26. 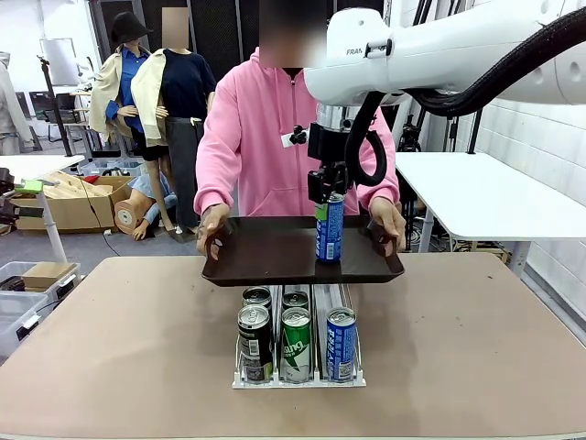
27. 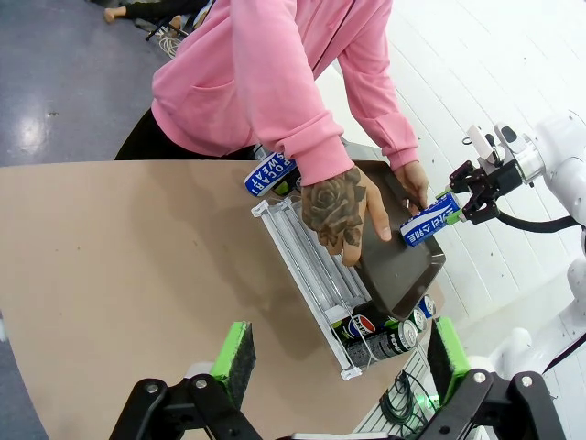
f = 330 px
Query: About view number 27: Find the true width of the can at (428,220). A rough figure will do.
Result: around 5 cm
